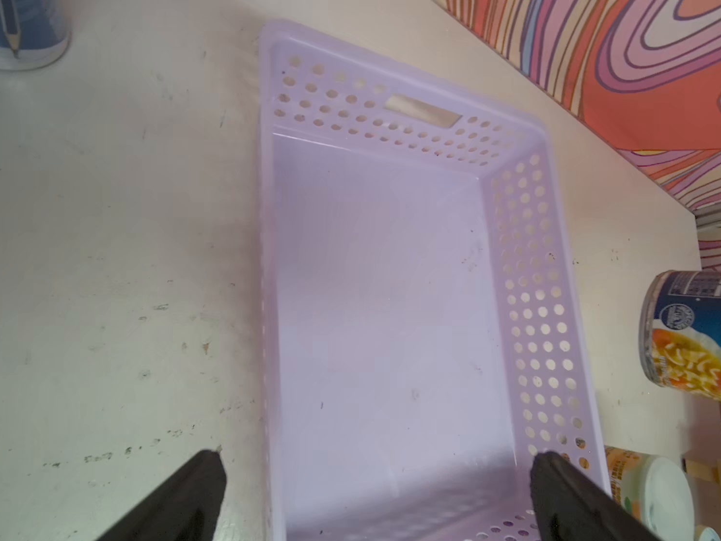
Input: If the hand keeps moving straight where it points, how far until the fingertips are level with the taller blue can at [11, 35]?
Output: 14.5 cm along the approach axis.
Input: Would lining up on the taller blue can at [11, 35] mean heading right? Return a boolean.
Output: False
